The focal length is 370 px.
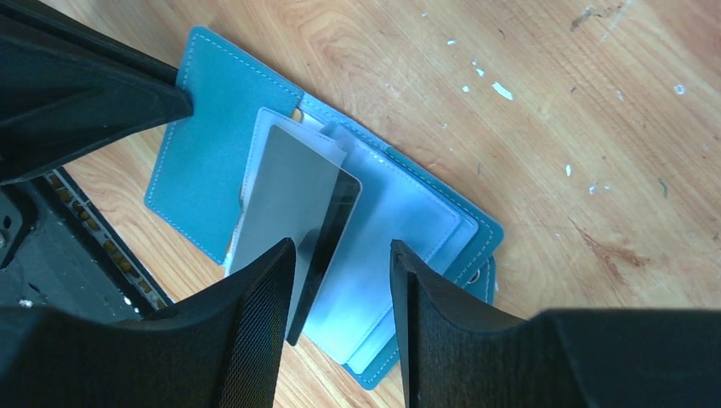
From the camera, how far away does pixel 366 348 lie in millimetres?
170

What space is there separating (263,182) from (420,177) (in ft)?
0.231

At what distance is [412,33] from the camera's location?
142 millimetres

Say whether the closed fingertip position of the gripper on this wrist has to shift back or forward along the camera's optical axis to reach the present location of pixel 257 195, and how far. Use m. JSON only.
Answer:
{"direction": "forward", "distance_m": 0.020}

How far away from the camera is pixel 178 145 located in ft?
0.605

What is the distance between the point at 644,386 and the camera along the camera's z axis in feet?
0.097

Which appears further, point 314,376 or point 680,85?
point 314,376

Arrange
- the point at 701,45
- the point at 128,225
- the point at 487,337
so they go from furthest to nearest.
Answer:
the point at 128,225, the point at 701,45, the point at 487,337

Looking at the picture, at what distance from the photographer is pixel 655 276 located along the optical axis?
0.133 m

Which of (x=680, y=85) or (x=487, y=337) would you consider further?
(x=680, y=85)

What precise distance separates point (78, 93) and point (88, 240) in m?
0.140

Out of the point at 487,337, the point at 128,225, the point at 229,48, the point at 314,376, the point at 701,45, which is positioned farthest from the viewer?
the point at 128,225

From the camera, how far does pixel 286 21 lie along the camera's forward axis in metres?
0.157

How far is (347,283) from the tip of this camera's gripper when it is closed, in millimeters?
23

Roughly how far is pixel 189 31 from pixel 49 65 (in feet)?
0.203

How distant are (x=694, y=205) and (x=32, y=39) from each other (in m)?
0.234

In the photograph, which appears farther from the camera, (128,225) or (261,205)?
(128,225)

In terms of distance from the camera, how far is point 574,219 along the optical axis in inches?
5.43

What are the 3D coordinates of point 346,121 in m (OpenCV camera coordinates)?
(-0.004, -0.034, 0.154)

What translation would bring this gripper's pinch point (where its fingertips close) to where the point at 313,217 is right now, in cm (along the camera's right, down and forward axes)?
(-1.2, -1.3, 0.1)

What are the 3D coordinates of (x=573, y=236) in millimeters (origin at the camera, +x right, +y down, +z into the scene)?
(83, 13, 139)

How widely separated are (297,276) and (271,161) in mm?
51

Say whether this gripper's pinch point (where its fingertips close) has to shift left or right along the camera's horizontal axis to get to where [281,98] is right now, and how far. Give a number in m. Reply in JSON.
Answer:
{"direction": "left", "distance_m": 0.027}

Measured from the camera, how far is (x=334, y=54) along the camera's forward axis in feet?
0.504

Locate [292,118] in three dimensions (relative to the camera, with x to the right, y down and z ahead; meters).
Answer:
(-0.028, -0.036, 0.157)

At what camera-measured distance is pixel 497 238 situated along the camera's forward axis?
139mm

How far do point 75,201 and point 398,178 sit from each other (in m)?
0.226
